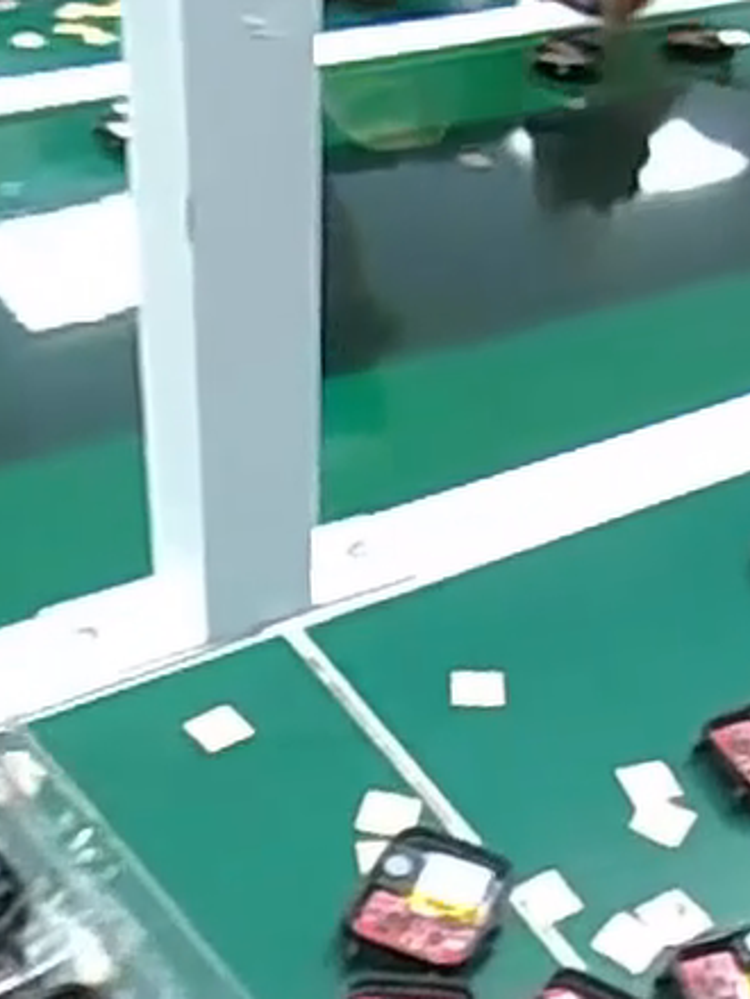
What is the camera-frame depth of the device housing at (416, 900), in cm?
44.3
